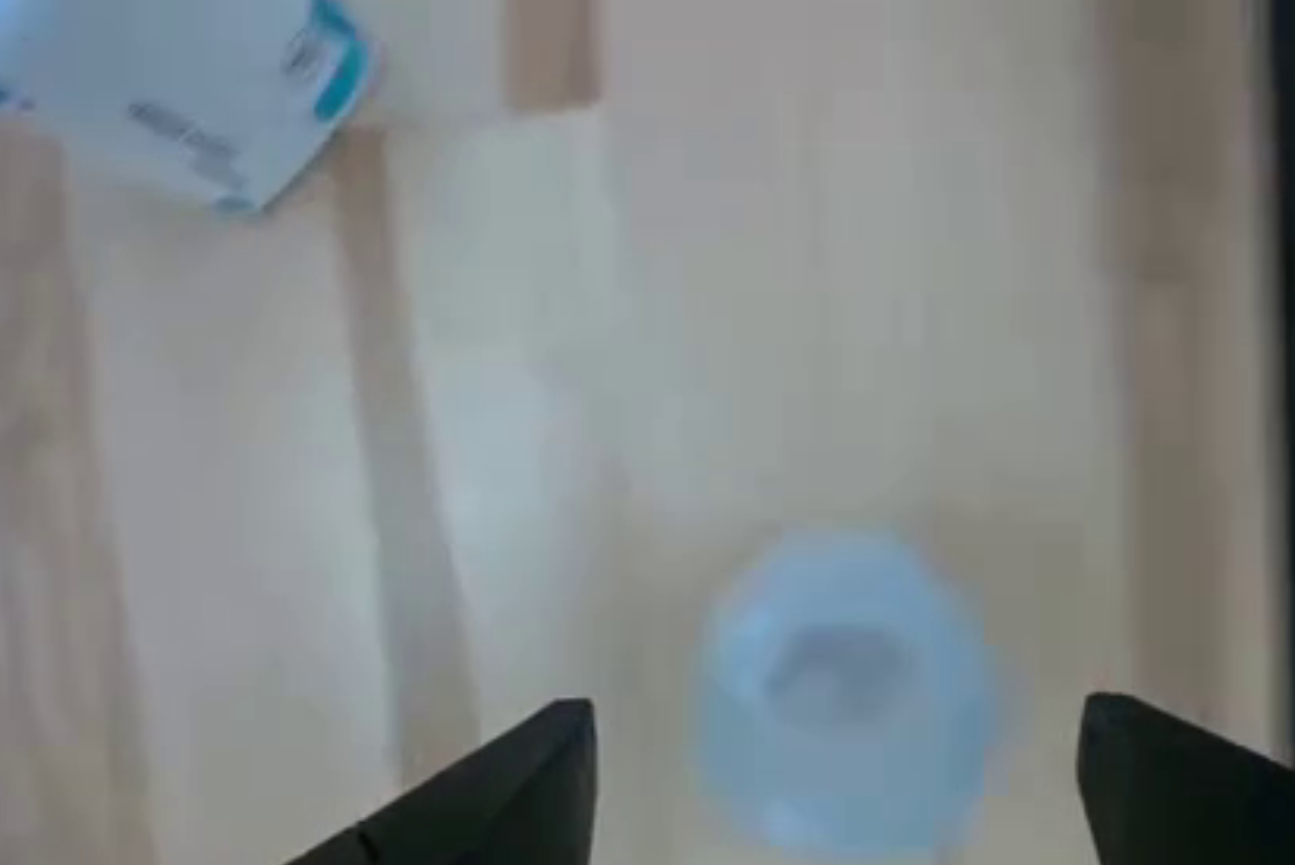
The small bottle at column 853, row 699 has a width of 5 cm.
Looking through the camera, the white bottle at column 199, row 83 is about 12 cm away.
